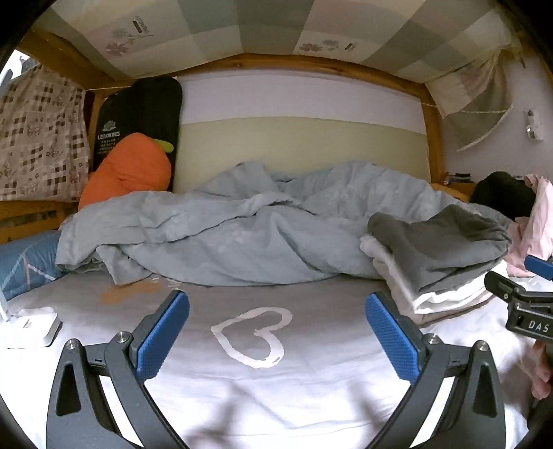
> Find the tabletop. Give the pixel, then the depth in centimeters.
Not found
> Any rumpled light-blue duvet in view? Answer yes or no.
Yes
